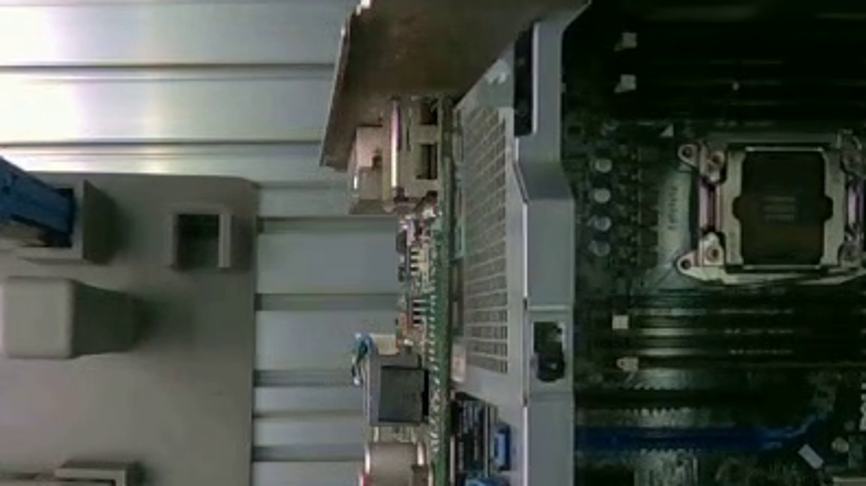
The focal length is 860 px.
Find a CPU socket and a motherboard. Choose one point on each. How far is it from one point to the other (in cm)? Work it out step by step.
CPU socket: at (779, 200), depth ~ 42.7 cm
Motherboard: at (799, 327), depth ~ 43.2 cm
Offset across the image ~ 6.4 cm
Depth offset = 43.2 - 42.7 = 0.5 cm
Distance = sqrt(offset across the image**2 + depth offset**2) = sqrt(6.4**2 + 0.5**2) = 6.4 cm
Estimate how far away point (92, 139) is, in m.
0.446
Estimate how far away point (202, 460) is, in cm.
45.0
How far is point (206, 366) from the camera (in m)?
0.447
